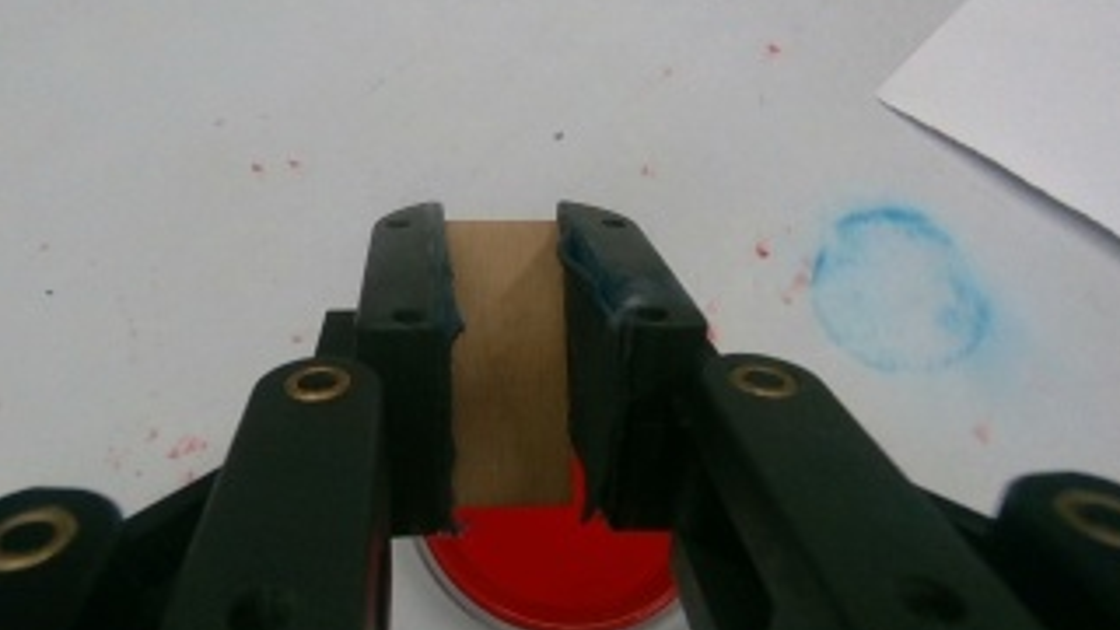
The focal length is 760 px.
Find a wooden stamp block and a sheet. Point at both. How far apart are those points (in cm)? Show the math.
Wooden stamp block: at (502, 365), depth ≈ 10.6 cm
Sheet: at (1083, 92), depth ≈ 22.1 cm
Gap in the image plane ≈ 19.1 cm
Depth gap = 22.1 - 10.6 = 11.5 cm
Distance = sqrt(gap in the image plane^2 + depth gap^2) = sqrt(19.1^2 + 11.5^2) = 22.3 cm
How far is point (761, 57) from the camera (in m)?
0.238
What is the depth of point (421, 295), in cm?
8.9
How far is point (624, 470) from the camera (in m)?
0.088
